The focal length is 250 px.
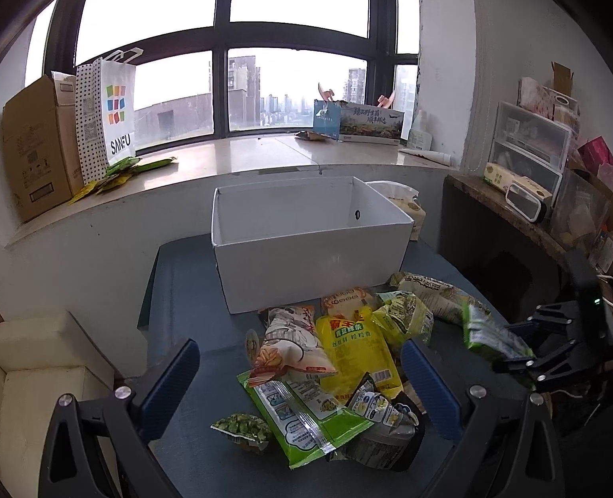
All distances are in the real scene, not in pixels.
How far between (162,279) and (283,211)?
0.891 ft

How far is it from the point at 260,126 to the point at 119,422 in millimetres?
1102

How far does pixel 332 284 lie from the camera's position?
1.185ft

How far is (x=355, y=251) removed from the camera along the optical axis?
337mm

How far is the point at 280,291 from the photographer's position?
1.107 ft

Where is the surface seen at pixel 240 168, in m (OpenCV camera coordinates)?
(-0.141, -0.175, 0.497)

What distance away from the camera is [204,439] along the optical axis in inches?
7.29

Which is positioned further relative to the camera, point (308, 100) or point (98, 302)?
point (308, 100)

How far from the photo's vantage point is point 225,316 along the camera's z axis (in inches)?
13.03

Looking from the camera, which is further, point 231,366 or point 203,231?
point 203,231

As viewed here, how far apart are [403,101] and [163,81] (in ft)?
3.393

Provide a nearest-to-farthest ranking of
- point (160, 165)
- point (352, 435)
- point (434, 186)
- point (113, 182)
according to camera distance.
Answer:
point (352, 435) < point (113, 182) < point (160, 165) < point (434, 186)

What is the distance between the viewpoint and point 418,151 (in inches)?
30.43

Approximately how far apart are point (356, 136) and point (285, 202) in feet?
1.787

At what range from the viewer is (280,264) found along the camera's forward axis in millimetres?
310

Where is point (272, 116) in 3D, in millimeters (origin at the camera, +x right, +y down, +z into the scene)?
(-144, -584, 954)

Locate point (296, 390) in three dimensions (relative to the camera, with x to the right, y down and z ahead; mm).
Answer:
(-10, 140, 215)

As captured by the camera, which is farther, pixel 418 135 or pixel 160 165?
pixel 418 135

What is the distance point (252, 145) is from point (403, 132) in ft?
2.203

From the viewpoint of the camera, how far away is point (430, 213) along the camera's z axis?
2.503 ft

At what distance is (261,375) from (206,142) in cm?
89.7

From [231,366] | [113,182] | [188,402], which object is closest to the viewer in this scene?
[188,402]

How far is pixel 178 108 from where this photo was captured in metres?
0.777
